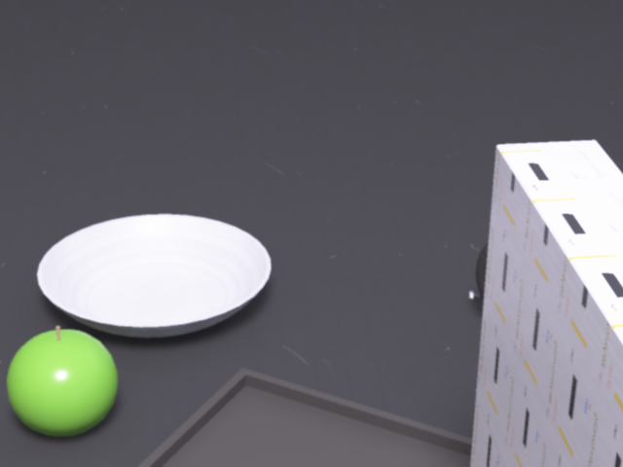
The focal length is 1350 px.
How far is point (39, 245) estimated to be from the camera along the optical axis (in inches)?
46.41

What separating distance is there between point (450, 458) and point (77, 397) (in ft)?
0.828

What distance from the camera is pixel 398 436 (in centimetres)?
93.1

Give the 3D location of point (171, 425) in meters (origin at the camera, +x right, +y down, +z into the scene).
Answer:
(-0.098, 0.134, 0.944)

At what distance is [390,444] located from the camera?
923mm

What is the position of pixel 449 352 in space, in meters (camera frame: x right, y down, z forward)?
(0.105, 0.091, 1.032)

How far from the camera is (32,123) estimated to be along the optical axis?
4.663ft

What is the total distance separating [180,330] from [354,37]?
753 millimetres

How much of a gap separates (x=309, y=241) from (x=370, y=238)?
0.180 ft

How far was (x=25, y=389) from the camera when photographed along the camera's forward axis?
0.896 meters

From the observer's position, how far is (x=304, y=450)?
91.5cm

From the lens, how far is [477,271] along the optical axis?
3.392 ft

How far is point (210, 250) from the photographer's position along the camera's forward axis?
1137 mm

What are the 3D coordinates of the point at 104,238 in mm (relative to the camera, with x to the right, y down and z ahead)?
(-174, 5, 1136)

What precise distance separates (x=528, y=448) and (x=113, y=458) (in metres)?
0.382

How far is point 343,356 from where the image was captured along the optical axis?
1026 mm

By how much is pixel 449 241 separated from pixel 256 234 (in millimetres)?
171

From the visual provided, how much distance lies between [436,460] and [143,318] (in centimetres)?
28.1
